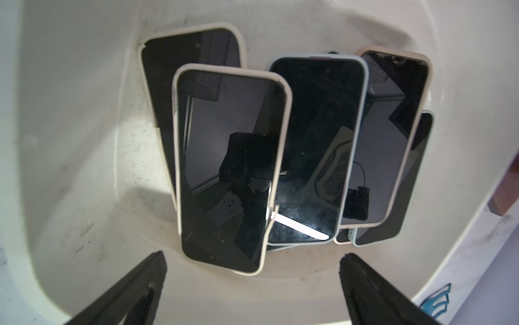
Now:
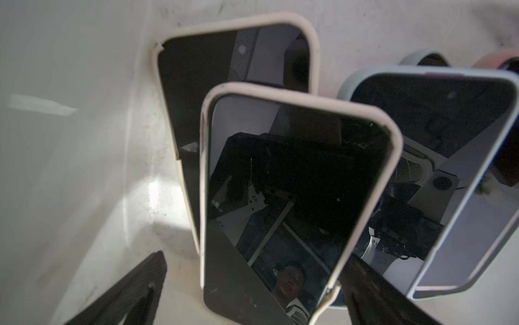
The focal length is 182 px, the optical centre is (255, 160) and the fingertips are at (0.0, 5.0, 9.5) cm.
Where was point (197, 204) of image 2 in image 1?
[172, 157]
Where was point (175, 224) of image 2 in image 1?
[155, 188]
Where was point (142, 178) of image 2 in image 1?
[129, 147]
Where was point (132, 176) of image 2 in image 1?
[121, 143]
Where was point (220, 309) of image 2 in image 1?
[195, 255]
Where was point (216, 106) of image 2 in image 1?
[182, 81]
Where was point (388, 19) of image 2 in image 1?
[300, 30]
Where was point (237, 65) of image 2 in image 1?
[195, 55]
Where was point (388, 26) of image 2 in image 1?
[300, 34]
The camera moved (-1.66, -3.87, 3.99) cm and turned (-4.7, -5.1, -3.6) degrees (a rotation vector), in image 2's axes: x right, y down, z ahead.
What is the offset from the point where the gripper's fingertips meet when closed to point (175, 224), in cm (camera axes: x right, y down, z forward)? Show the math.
Same point in image 1: (155, 188)
Lens distortion: small
Corrected for the turn = (155, 188) rotated by (4.7, 5.1, 3.6) degrees = (175, 167)
Disparity in y = 167 - 224 = -57 px
Pixels from centre = 167 - 160 = 7 px
Depth = (focal length * move down - pixels from centre * move ahead) / disparity = (182 * (-3.87) - 7 * 3.99) / (-57) = (-704.34 - 27.93) / (-57) = -732.27 / (-57) = 12.8 cm
Right of the camera ≈ -5.6 cm
Down from the camera ≈ 4.2 cm
Offset = (right, down, depth) - fingertips = (-5.6, 4.2, 12.8) - (0.0, 5.0, 9.5) = (-5.6, -0.8, 3.3) cm
Between the fingers? no
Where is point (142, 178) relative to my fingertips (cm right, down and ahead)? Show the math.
Same point in image 1: (129, 147)
Lens distortion: small
Corrected for the turn = (129, 147) rotated by (4.7, 5.1, 3.6) degrees = (152, 126)
Disparity in y = 126 - 178 = -52 px
Pixels from centre = 126 - 160 = -34 px
Depth = (focal length * move down - pixels from centre * move ahead) / disparity = (182 * (-3.87) - (-34) * 3.99) / (-52) = (-704.34 - (-135.66)) / (-52) = -568.68 / (-52) = 10.9 cm
Right of the camera = (x - centre x) * depth / focal length = (142 - 255) * 10.9 / 182 = -6.8 cm
Down from the camera = (y - centre y) * depth / focal length = (178 - 160) * 10.9 / 182 = 1.1 cm
Offset = (right, down, depth) - fingertips = (-6.8, 1.1, 10.9) - (0.0, 5.0, 9.5) = (-6.8, -3.9, 1.4) cm
Between the fingers? no
